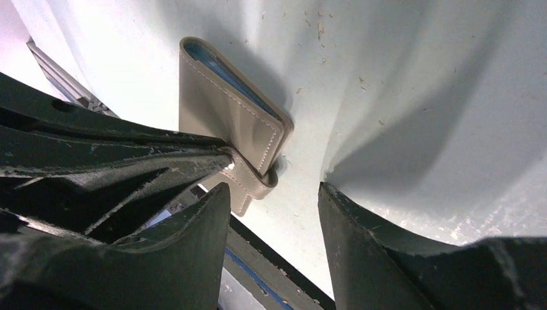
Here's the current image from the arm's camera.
Need depth of the point at (205, 197) from the camera. A rough figure will do.
=> About 12 centimeters.
How far is the point at (157, 242) from the point at (205, 197)? A rough figure will do.
=> About 5 centimeters, straight-line.
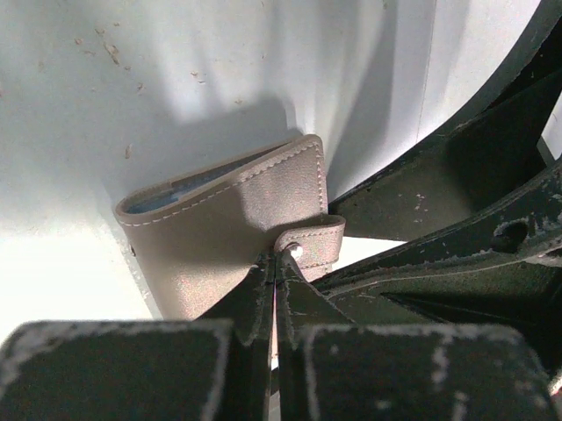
Need depth of the point at (476, 65) from the camera. A rough figure will do.
=> About 19 centimeters.
How far is the point at (261, 156) from the point at (442, 47)? A rough figure will do.
=> About 10 centimeters, straight-line.
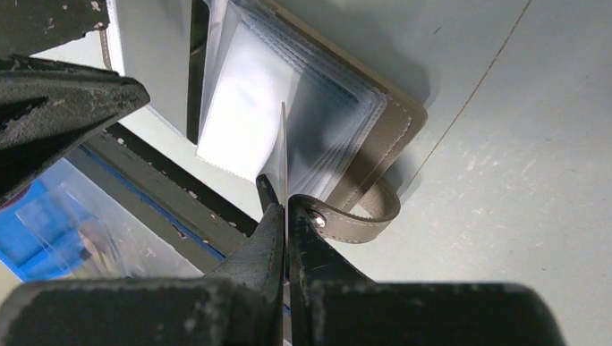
Need depth of the point at (448, 123) from the camera. A rough figure will do.
=> About 12 centimeters.
How far is the point at (448, 123) from the point at (63, 108)? A rough figure will do.
=> About 13 centimeters, straight-line.
